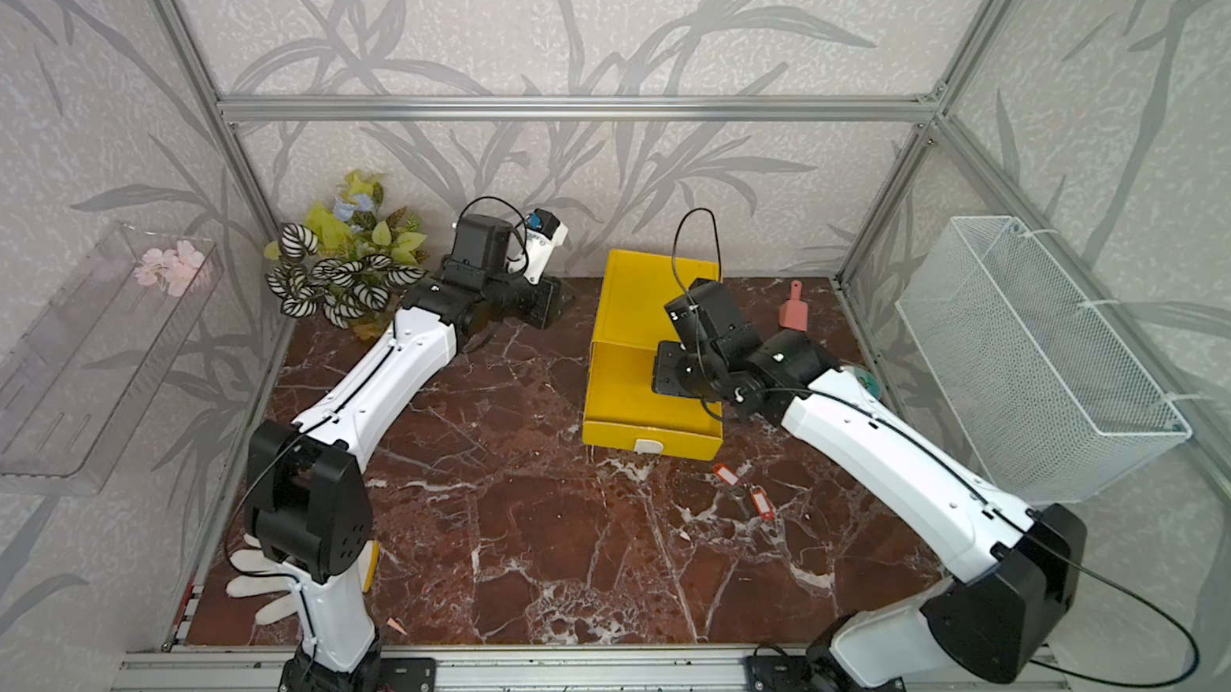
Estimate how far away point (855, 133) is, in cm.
102.2
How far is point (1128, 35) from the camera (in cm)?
67.7
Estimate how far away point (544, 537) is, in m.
0.885
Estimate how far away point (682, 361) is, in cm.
68.8
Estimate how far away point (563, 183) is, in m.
1.108
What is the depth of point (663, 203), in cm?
114.5
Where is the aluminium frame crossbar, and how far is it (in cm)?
(233, 111), 95.2 cm
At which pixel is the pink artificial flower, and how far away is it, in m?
(175, 269), 0.782 m
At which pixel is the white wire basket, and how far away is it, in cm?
(1090, 419), 58.9 cm
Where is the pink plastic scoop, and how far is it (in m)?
(793, 313), 1.151 m
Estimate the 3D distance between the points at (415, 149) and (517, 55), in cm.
24.9
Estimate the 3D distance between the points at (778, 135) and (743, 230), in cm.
21.9
